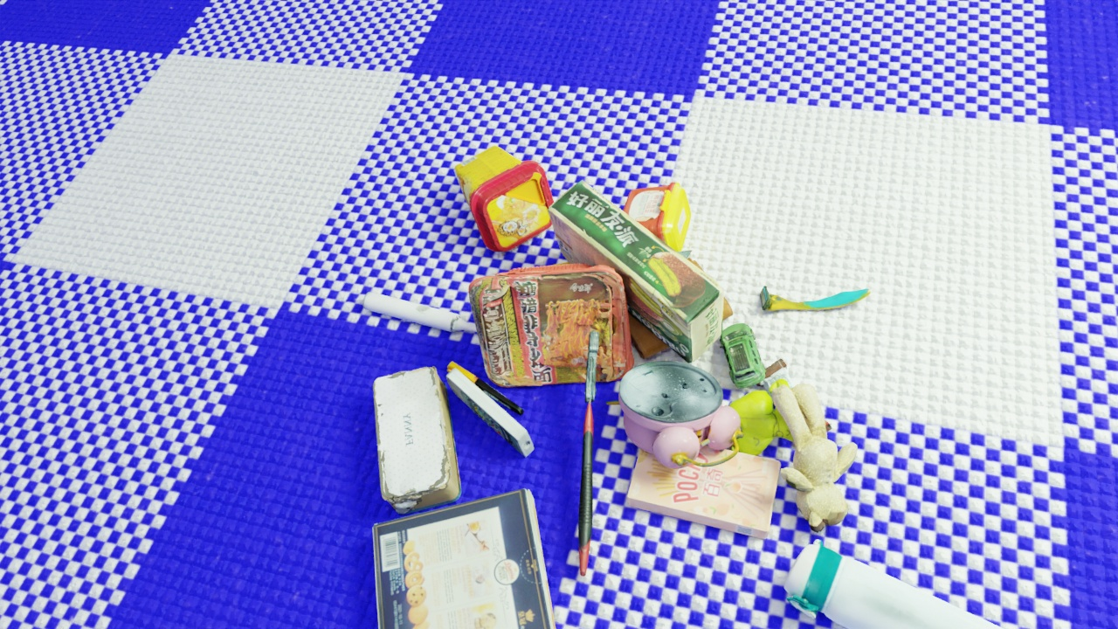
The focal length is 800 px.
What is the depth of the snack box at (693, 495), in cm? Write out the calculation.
Edges: (633, 468), (774, 502)
Real span across the line of sight ≈ 16.2 cm
Span in pixels = √((774 - 633)² + (502 - 468)²) = 145 px
Distance from the camera = focal length × real span / span in pixels = 800 × 16.2 / 145 = 89.4 cm
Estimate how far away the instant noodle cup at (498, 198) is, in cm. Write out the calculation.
Edges: (487, 148), (528, 240)
Real span across the line of sight ≈ 14.2 cm
Span in pixels = √((528 - 487)² + (240 - 148)²) = 101 px
Distance from the camera = focal length × real span / span in pixels = 800 × 14.2 / 101 = 112.5 cm
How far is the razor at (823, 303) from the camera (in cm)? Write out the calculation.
Edges: (760, 294), (866, 296)
Real span across the line of sight ≈ 13.3 cm
Span in pixels = √((866 - 760)² + (296 - 294)²) = 106 px
Distance from the camera = focal length × real span / span in pixels = 800 × 13.3 / 106 = 100.4 cm
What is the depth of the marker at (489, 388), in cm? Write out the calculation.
Edges: (447, 364), (523, 410)
Real span across the line of sight ≈ 11.2 cm
Span in pixels = √((523 - 447)² + (410 - 364)²) = 89 px
Distance from the camera = focal length × real span / span in pixels = 800 × 11.2 / 89 = 100.7 cm
